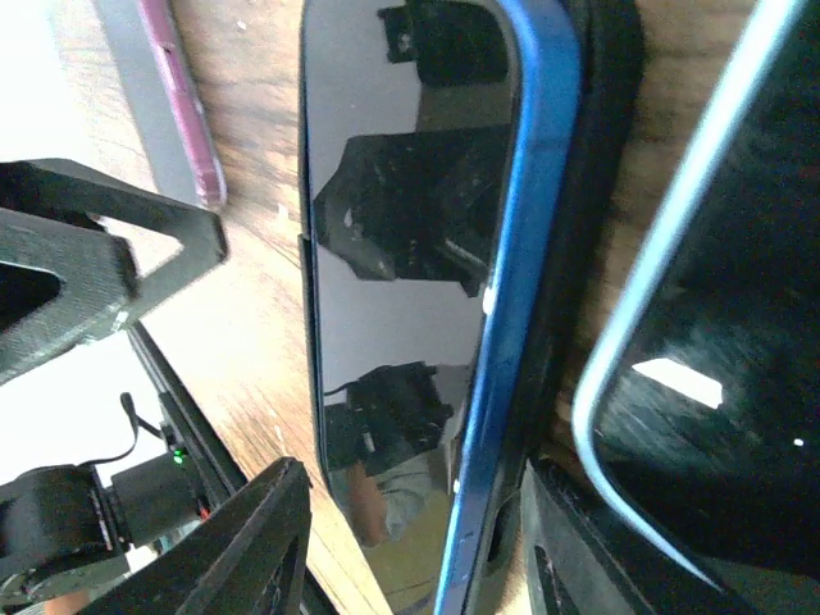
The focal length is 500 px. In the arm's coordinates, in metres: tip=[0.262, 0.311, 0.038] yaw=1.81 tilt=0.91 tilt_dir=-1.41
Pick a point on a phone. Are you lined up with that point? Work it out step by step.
Phone: at (141, 28)
Where the gripper would land if lowered straight down: (435, 477)
Error right in the image ≈ -0.181 m
Error up in the image ≈ 0.099 m
Image right, in the arm's axes = (cos(yaw), sin(yaw)) = (cos(1.81), sin(1.81)) = (-0.237, 0.972)
Image up, in the arm's axes = (-sin(yaw), cos(yaw)) = (-0.972, -0.237)
Move = error right × image right + error up × image up = -0.181 × (-0.237, 0.972) + 0.099 × (-0.972, -0.237) = (-0.053, -0.199) m
Target = tip + move = (0.262, 0.311) + (-0.053, -0.199) = (0.209, 0.112) m
Length of the move = √((-0.053)² + (-0.199)²) = 0.206 m
Lined up (within 0.02 m)? 0.206 ≥ 0.02, so no
